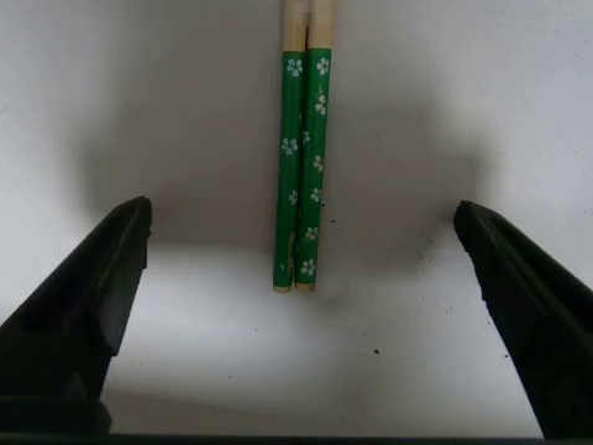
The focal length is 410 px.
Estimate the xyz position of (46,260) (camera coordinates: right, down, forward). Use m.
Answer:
(-0.083, 0.013, 0.130)

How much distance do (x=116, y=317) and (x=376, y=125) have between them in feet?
0.297

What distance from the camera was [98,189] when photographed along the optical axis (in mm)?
125

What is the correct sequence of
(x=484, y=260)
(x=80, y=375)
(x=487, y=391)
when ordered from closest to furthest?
(x=80, y=375)
(x=484, y=260)
(x=487, y=391)

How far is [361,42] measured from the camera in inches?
4.70

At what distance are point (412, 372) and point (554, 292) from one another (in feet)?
0.250

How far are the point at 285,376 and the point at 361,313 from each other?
37 millimetres

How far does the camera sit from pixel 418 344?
0.148 meters

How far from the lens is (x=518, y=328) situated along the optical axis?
0.093 metres

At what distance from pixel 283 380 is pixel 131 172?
0.091 meters

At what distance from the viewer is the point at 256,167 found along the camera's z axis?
0.127 m

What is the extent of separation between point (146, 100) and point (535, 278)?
11.3cm

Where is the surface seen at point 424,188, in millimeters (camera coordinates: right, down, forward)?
(41, -11, 132)

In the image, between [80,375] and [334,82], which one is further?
[334,82]

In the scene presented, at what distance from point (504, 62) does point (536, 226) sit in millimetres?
55

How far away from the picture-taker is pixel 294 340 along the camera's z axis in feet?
0.473

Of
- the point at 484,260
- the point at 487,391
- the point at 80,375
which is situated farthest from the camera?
the point at 487,391

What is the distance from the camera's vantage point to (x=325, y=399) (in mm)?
152

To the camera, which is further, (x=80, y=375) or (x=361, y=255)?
(x=361, y=255)

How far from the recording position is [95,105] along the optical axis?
0.118m

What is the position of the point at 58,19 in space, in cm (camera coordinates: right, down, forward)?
(-6.8, -5.8, 11.0)

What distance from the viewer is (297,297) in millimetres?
140
